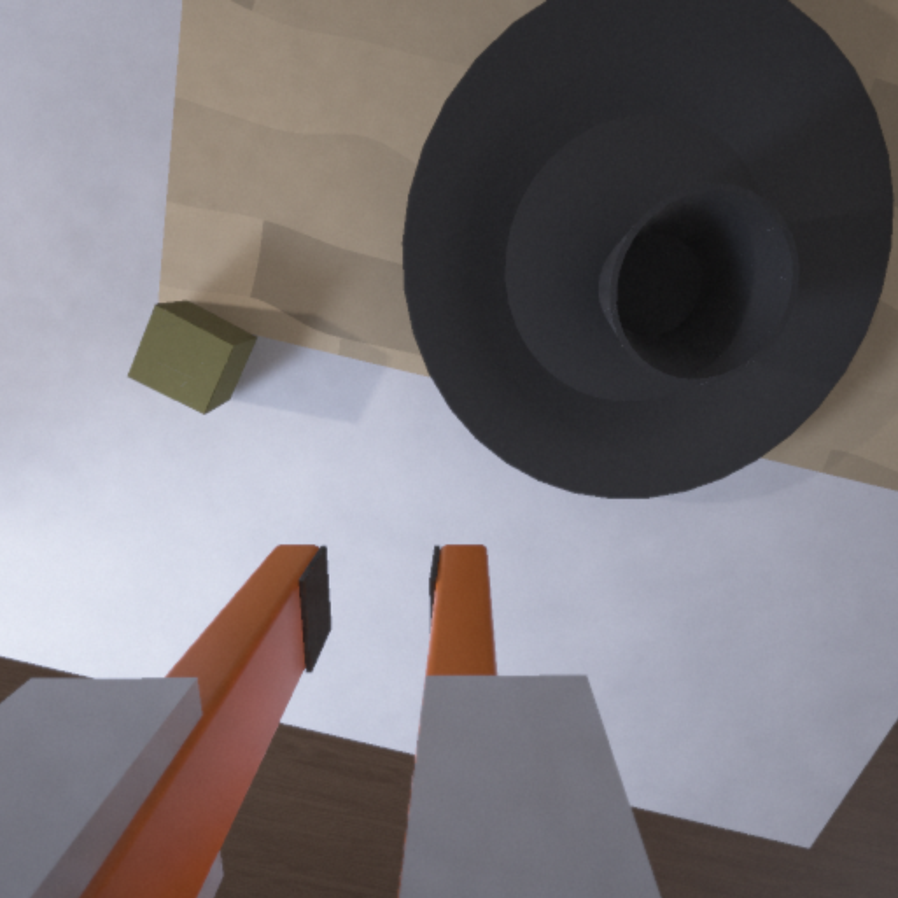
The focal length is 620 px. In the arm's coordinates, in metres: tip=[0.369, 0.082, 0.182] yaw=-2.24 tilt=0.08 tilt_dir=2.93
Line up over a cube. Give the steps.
Cube: pixel (191, 356)
Spot straight below the gripper: (421, 396)
Error right in the image ≈ -0.113 m
Error up in the image ≈ 0.028 m
Image right, in the arm's axes = (cos(yaw), sin(yaw)) = (cos(-2.24), sin(-2.24)) = (-0.620, -0.784)
Image up, in the arm's axes = (-sin(yaw), cos(yaw)) = (0.784, -0.620)
Move = error right · image right + error up · image up = -0.113 · (-0.620, -0.784) + 0.028 · (0.784, -0.620) = (0.092, 0.071) m
Goal = tip + move = (0.369, 0.082) + (0.092, 0.071) = (0.461, 0.153) m
Length of the move = √(0.092² + 0.071²) = 0.116 m
Lined up before the move (within 0.02 m)? 0.116 ≥ 0.02, so no
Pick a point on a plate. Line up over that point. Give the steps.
Plate: pixel (583, 177)
Spot straight below the gripper: (421, 396)
Error right in the image ≈ 0.089 m
Error up in the image ≈ 0.118 m
Image right, in the arm's axes = (cos(yaw), sin(yaw)) = (cos(-2.24), sin(-2.24)) = (-0.620, -0.784)
Image up, in the arm's axes = (-sin(yaw), cos(yaw)) = (0.784, -0.620)
Move = error right · image right + error up · image up = 0.089 · (-0.620, -0.784) + 0.118 · (0.784, -0.620) = (0.037, -0.143) m
Goal = tip + move = (0.369, 0.082) + (0.037, -0.143) = (0.406, -0.061) m
Length of the move = √(0.037² + (-0.143)²) = 0.148 m
Lined up before the move (within 0.02 m)? 0.148 ≥ 0.02, so no
